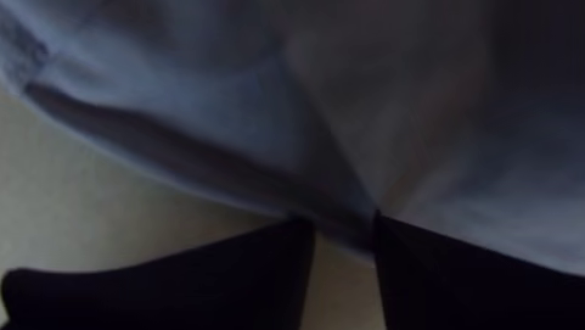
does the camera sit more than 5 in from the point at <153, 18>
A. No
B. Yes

A.

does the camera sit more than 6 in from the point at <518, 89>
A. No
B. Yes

A.

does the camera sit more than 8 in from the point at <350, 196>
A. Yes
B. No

B.

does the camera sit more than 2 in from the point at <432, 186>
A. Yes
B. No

A.

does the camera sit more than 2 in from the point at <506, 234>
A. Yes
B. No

A.

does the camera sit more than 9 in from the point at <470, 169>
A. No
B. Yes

A.

